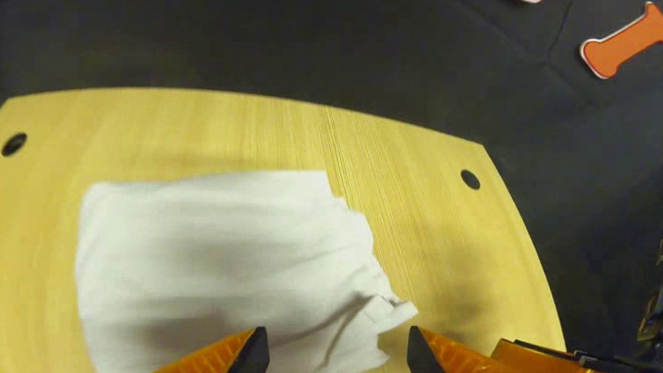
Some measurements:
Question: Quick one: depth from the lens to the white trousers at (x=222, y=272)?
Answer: Maybe 0.239m.

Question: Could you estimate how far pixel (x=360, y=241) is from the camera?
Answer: 0.300m from the camera.

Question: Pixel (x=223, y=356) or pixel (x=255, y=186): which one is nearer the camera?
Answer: That would be pixel (x=223, y=356).

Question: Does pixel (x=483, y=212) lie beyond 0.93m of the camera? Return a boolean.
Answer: false

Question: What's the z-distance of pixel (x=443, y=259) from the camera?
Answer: 0.341m, roughly.

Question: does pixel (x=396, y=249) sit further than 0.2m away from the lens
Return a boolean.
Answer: true

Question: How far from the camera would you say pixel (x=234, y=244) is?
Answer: It's roughly 0.260m from the lens.

